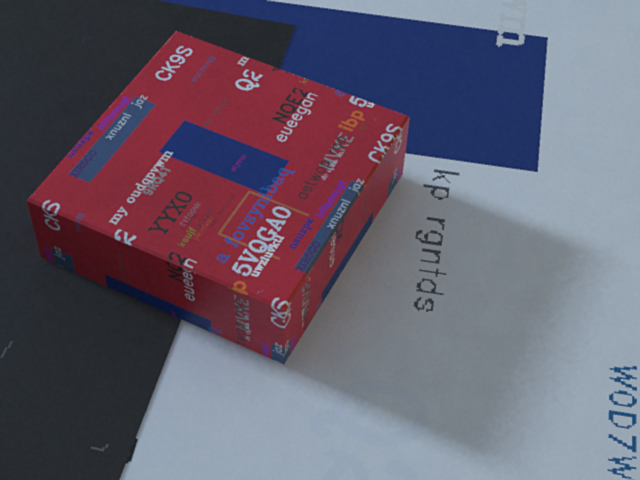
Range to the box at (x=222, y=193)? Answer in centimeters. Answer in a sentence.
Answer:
The depth at the box at (x=222, y=193) is 33.8 centimeters.
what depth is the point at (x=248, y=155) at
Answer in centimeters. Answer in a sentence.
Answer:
The point at (x=248, y=155) is at a depth of 34.7 centimeters.
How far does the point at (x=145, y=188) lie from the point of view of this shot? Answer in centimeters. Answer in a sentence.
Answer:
In this image, the depth of the point at (x=145, y=188) is roughly 33.8 centimeters.
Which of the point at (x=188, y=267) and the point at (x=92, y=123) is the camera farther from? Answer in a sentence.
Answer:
Of the point at (x=188, y=267) and the point at (x=92, y=123), the more remote from the camera is the point at (x=92, y=123).
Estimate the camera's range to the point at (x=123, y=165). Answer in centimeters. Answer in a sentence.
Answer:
The range from the camera to the point at (x=123, y=165) is 34.4 centimeters.
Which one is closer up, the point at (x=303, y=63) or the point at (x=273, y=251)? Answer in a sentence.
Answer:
Of the two, the point at (x=303, y=63) and the point at (x=273, y=251), the one nearest the camera is the point at (x=273, y=251).
